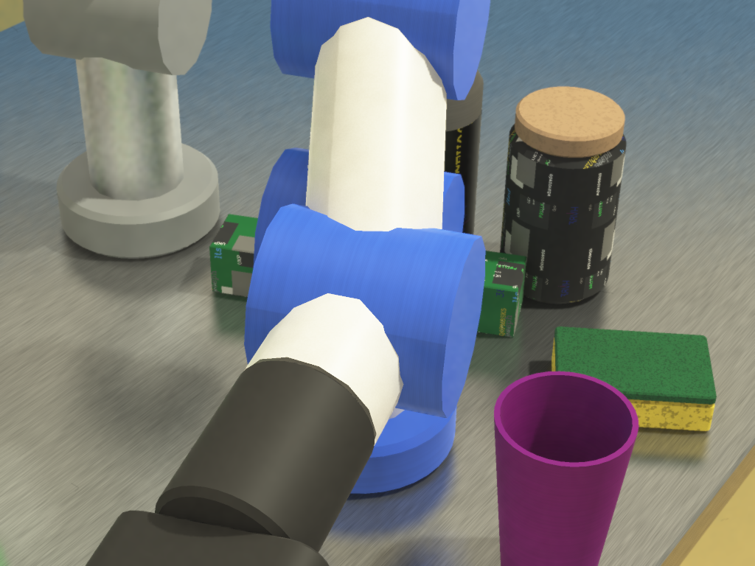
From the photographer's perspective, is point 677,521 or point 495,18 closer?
point 677,521

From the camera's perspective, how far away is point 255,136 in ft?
3.71

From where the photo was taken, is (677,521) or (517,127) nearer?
(677,521)

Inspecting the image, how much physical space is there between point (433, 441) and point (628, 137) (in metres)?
0.42

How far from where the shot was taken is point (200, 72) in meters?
1.22

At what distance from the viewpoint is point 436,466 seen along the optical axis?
82.0cm

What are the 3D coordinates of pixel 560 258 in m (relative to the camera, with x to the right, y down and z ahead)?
(0.118, -0.016, 0.928)

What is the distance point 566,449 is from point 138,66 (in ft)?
1.25

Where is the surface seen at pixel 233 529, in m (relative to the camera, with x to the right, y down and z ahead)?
(-0.056, 0.096, 0.559)

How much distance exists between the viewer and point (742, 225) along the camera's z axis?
103.7 cm

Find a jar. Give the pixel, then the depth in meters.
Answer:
[563, 191], 0.898 meters

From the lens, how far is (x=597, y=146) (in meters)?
0.89

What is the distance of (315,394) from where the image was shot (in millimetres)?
593

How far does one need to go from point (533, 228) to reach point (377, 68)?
0.27 meters

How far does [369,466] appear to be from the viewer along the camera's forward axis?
792 mm

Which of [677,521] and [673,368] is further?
[673,368]

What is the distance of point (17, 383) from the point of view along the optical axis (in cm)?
88.2

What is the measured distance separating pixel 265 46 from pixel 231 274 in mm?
368

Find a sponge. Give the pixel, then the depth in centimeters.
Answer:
(645,372), 85.6 centimeters
